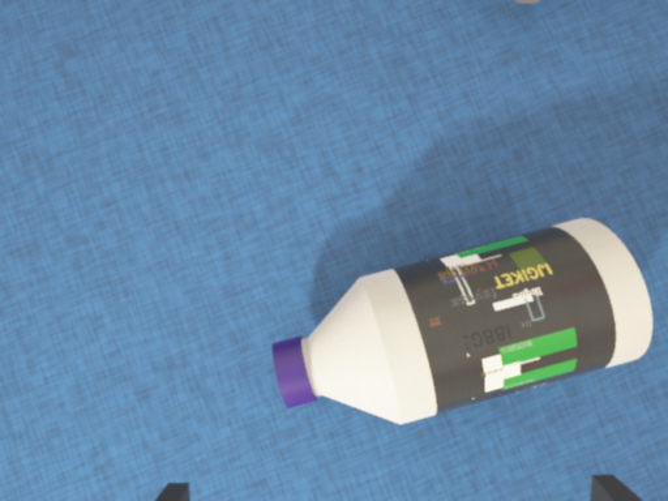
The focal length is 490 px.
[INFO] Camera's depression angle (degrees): 84
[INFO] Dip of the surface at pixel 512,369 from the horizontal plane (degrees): 33
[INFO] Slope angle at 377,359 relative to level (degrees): 34
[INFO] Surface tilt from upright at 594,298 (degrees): 88
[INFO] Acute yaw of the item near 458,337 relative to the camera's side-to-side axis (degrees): 15
